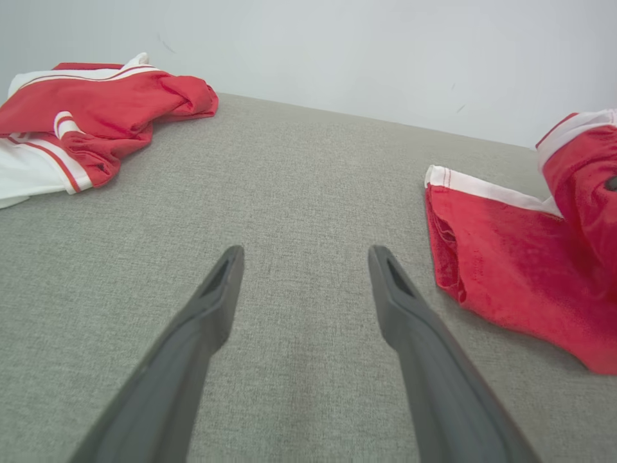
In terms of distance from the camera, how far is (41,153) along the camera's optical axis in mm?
233

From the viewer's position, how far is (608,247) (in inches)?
7.19

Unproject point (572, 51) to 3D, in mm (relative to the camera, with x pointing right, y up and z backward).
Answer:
(462, 316, -531)

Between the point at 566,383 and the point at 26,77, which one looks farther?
the point at 26,77

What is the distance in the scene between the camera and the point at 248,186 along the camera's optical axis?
0.255 metres

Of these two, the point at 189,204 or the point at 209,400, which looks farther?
the point at 189,204

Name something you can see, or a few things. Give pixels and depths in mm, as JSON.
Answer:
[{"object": "shorts", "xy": [508, 283], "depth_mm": 216}]

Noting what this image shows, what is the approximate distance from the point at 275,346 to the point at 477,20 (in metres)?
0.611

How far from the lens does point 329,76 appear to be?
22.44 inches

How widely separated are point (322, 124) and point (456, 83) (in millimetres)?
352

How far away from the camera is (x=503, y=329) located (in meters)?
0.203

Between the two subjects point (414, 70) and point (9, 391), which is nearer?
point (9, 391)

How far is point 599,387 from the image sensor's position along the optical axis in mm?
191

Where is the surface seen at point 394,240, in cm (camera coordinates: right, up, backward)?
(6.4, -0.6, -23.8)

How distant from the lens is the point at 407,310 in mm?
79

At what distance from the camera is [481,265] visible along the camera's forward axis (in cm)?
22.0

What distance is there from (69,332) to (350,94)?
1.870ft

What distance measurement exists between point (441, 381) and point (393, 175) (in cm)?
25.9
